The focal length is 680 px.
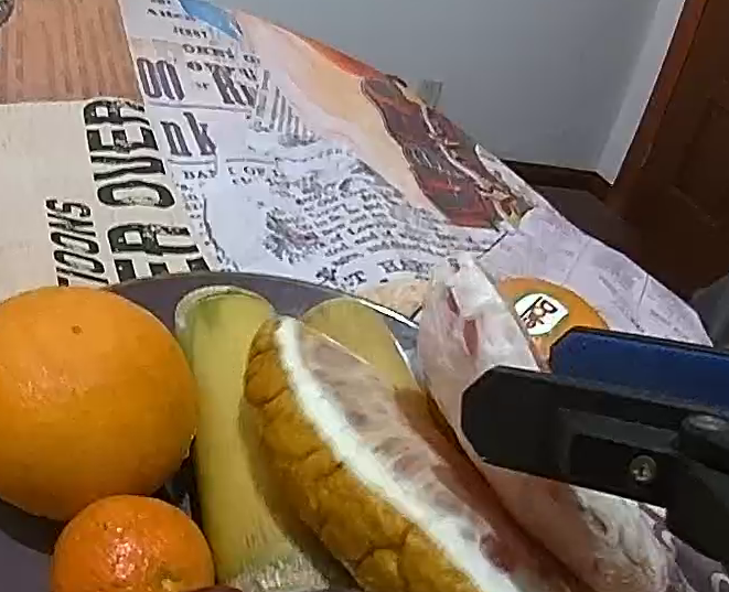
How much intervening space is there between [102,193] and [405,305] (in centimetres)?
17.2

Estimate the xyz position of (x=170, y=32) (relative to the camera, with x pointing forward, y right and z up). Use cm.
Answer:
(52.1, -14.6, 22.6)

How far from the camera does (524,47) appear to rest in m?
1.912

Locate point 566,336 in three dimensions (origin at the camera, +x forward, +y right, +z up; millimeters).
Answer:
(167, 51, -8)

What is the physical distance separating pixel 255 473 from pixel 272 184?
0.264 m

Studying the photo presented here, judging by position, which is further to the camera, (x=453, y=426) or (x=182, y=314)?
(x=182, y=314)

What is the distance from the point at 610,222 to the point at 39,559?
2.329 meters

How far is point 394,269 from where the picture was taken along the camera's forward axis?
312mm

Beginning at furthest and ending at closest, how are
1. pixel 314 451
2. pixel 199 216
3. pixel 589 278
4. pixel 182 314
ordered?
pixel 589 278, pixel 199 216, pixel 182 314, pixel 314 451

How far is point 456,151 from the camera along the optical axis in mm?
570

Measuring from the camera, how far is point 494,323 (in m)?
0.140

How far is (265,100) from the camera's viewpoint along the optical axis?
1.621 ft

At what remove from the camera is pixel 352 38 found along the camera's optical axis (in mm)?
1621

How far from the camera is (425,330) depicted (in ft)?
0.485

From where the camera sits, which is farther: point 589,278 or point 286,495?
point 589,278

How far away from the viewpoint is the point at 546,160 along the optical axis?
2274 mm

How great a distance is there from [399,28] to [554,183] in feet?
2.976

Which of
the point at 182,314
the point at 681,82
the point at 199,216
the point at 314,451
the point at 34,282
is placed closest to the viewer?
the point at 314,451

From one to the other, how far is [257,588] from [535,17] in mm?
2017

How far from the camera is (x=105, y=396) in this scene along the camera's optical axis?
14.4 cm

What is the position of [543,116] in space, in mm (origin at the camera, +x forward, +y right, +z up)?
(2127, 598, 599)

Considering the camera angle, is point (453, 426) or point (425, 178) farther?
point (425, 178)

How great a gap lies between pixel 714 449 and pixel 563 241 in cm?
35.2
